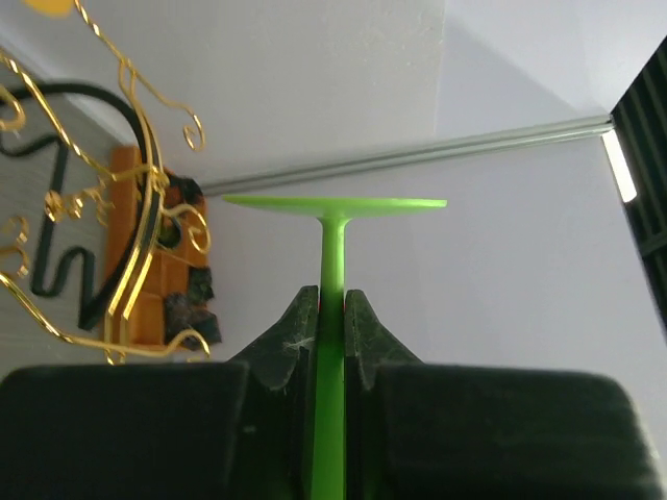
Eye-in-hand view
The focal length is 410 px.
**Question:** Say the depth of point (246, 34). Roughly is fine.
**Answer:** 0.57 m

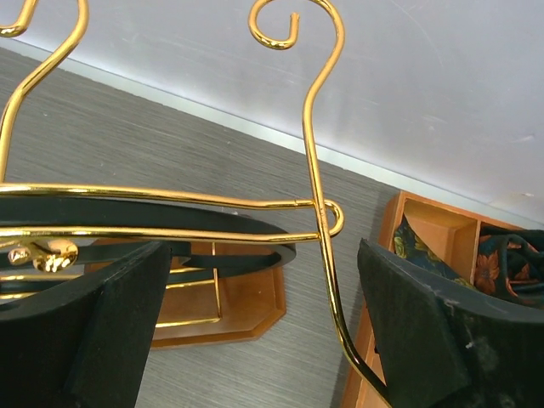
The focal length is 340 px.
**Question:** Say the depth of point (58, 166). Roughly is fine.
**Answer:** 0.41 m

